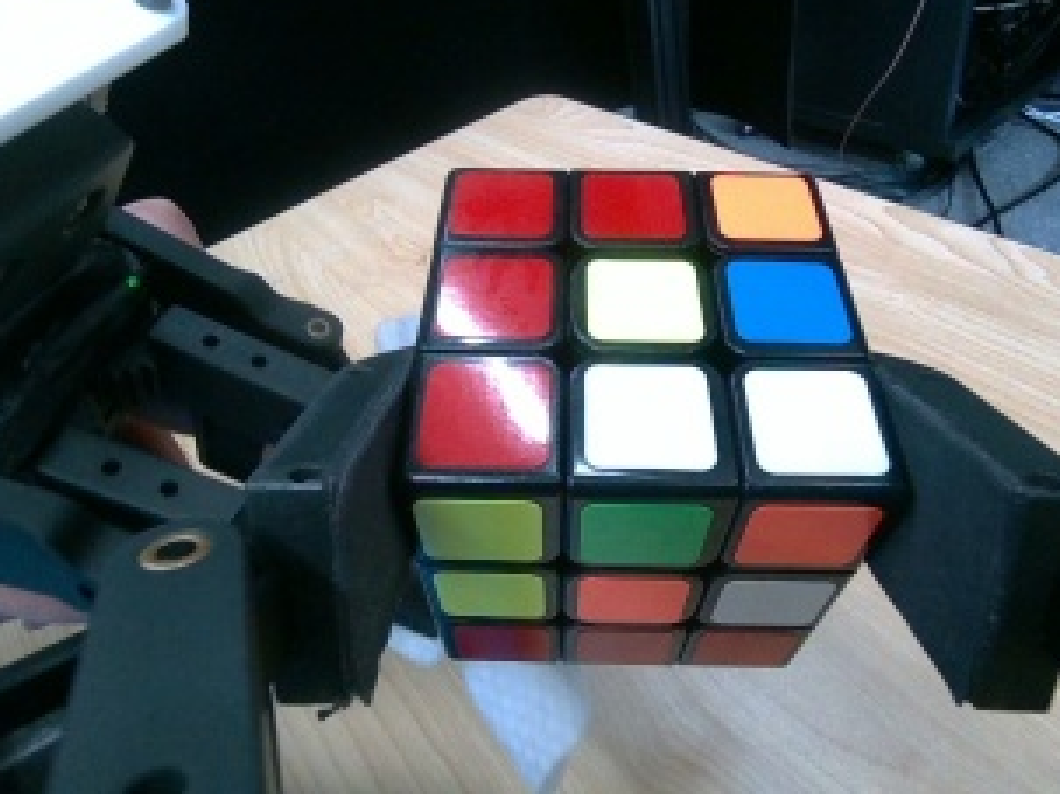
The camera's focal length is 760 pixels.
> how wide the scrambled puzzle cube is?
[A] 4.8 cm
[B] 2.3 cm
[A]
